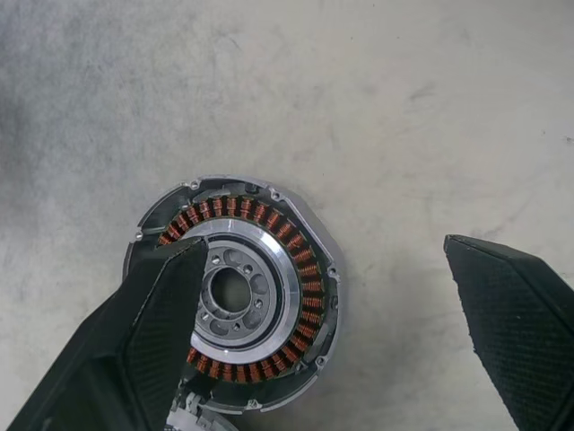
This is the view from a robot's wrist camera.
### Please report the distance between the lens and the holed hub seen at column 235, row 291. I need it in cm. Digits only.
14.5

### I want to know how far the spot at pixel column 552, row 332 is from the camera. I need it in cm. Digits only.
6.1

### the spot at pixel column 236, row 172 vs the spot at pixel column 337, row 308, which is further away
spot at pixel column 236, row 172

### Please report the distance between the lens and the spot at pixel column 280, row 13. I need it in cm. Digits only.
14.3

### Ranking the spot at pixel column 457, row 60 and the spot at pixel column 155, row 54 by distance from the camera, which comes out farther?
spot at pixel column 155, row 54

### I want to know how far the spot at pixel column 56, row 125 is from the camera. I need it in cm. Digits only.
17.7

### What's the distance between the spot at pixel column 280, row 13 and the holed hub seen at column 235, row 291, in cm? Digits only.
11.5

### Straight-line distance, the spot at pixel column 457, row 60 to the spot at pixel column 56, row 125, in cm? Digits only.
18.5

